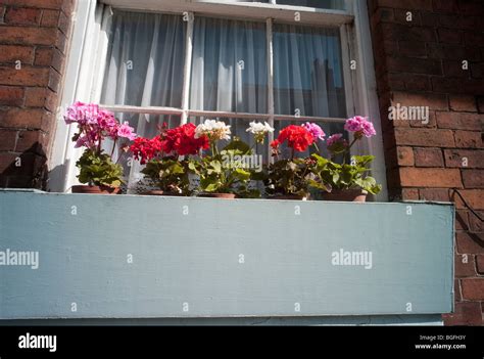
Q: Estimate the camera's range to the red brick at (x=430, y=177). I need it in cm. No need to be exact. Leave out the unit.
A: 150
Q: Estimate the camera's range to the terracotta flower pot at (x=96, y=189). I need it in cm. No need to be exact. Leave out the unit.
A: 132
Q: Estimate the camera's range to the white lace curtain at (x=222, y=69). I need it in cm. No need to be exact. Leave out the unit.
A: 171
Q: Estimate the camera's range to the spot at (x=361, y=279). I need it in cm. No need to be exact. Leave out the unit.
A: 126
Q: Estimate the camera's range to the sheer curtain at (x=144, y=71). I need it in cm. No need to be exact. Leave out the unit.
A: 169
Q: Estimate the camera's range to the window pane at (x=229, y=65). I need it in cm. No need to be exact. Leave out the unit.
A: 172
